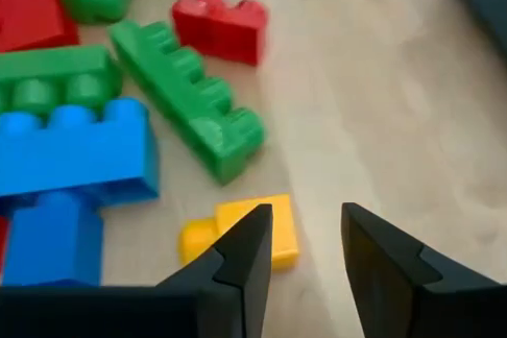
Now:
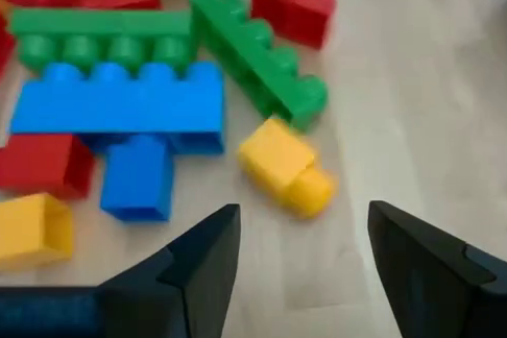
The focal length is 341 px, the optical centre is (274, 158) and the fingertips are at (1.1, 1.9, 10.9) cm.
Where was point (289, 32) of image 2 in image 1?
[219, 53]
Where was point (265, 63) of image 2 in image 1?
[191, 100]
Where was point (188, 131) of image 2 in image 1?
[107, 181]
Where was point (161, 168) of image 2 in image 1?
[77, 229]
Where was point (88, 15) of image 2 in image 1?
out of view
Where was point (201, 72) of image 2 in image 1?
[121, 111]
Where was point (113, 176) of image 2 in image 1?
[18, 247]
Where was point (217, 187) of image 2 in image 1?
[155, 236]
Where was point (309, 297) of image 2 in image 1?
out of view
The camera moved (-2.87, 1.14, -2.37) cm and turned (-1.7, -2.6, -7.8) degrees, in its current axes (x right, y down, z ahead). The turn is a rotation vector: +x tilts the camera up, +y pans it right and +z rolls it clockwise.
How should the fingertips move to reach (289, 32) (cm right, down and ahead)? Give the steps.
In image 1: (219, 53)
Lens distortion: small
With the camera's turn undone = (219, 53) rotated by (1.7, 2.6, 7.8) degrees = (250, 37)
Disparity in x = 250 − 289 = -39 px
Pixels from centre = 250 − 274 = -24 px
Depth = (focal length × move right − pixels from centre × move ahead) ÷ disparity = (341 × (-2.87) − (-24) × (-2.37)) ÷ (-39) = (-978.67 − 56.88) ÷ (-39) = -1035.55 ÷ (-39) = 26.6 cm
Right of the camera = (x − centre x) × depth ÷ focal length = (289 − 274) × 26.6 ÷ 341 = 1.2 cm
Down from the camera = (y − centre y) × depth ÷ focal length = (32 − 158) × 26.6 ÷ 341 = -9.8 cm
Offset = (right, down, depth) − fingertips = (1.2, -9.8, 26.6) − (1.1, 1.9, 10.9) = (0.1, -11.7, 15.7) cm
Between the fingers? no
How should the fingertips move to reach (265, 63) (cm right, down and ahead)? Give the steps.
In image 1: (191, 100)
Lens distortion: small
With the camera's turn undone = (191, 100) rotated by (1.7, 2.6, 7.8) degrees = (216, 80)
Disparity in x = 216 − 265 = -49 px
Pixels from centre = 216 − 274 = -58 px
Depth = (focal length × move right − pixels from centre × move ahead) ÷ disparity = (341 × (-2.87) − (-58) × (-2.37)) ÷ (-49) = (-978.67 − 137.46) ÷ (-49) = -1116.13 ÷ (-49) = 22.8 cm
Right of the camera = (x − centre x) × depth ÷ focal length = (265 − 274) × 22.8 ÷ 341 = -0.6 cm
Down from the camera = (y − centre y) × depth ÷ focal length = (63 − 158) × 22.8 ÷ 341 = -6.4 cm
Offset = (right, down, depth) − fingertips = (-0.6, -6.4, 22.8) − (1.1, 1.9, 10.9) = (-1.7, -8.3, 11.9) cm
Between the fingers? no
